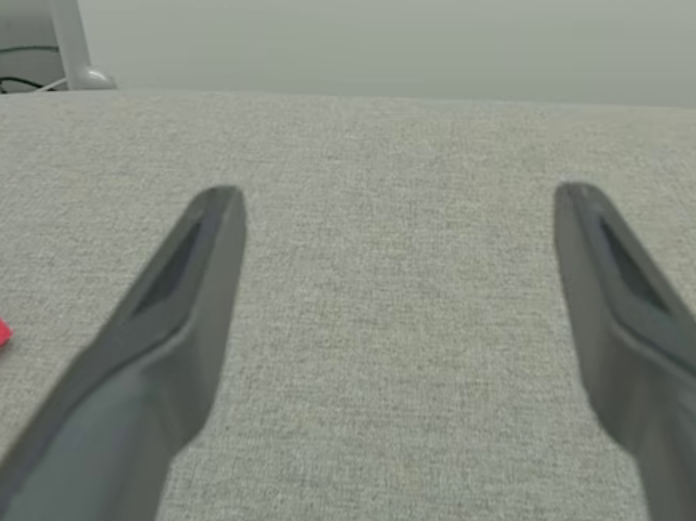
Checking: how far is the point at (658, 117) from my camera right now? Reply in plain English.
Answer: The point at (658, 117) is at a depth of 440 mm.
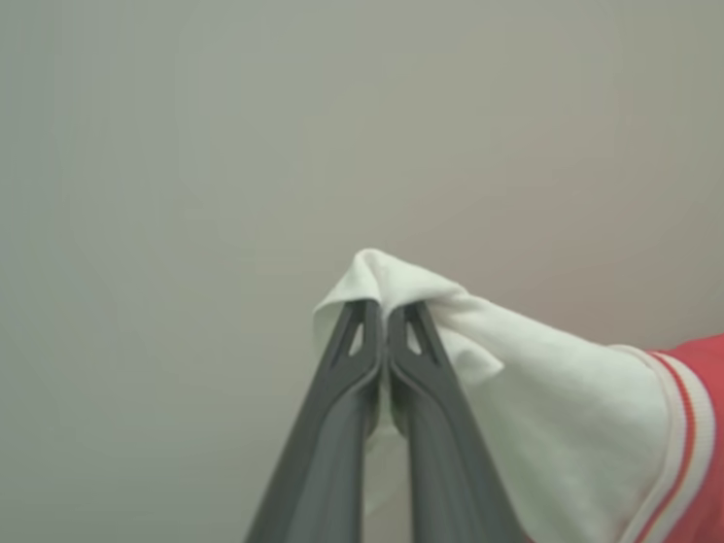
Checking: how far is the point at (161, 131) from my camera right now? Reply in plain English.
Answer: The point at (161, 131) is at a depth of 301 mm.
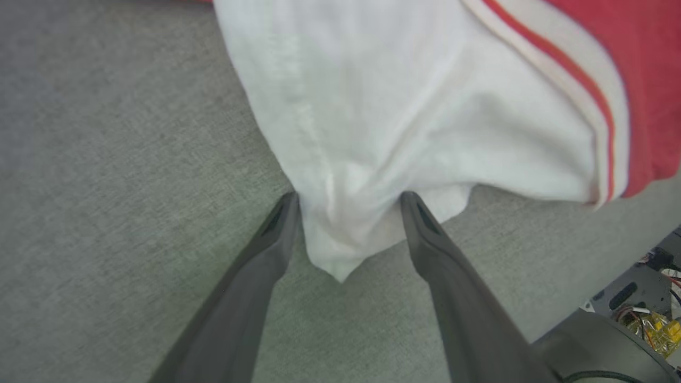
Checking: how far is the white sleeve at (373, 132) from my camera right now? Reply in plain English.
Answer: The white sleeve at (373, 132) is at a depth of 94 mm.
